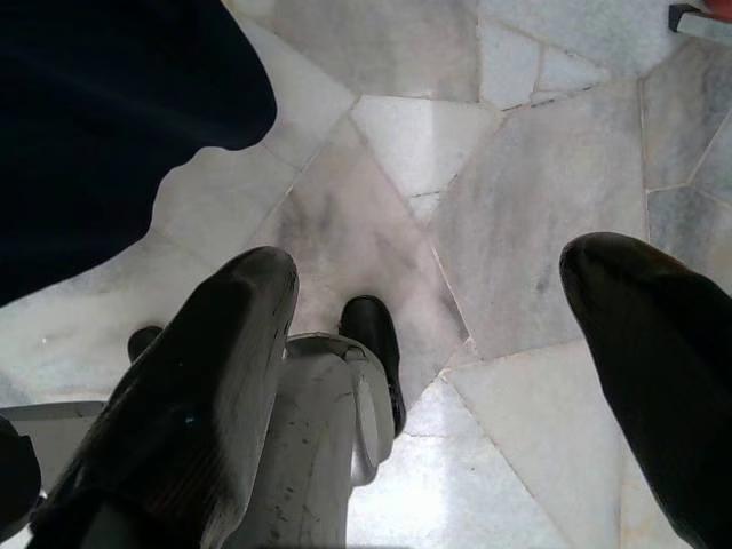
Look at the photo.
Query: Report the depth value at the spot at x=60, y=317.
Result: 64.3cm
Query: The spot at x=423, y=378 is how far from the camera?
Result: 62.0cm
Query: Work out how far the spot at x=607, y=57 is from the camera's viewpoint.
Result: 59.2cm
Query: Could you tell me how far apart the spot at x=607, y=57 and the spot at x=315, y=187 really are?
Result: 41.3cm
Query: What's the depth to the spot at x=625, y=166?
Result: 59.9cm
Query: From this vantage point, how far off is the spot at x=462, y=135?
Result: 60.2cm
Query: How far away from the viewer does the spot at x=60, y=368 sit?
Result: 64.9cm
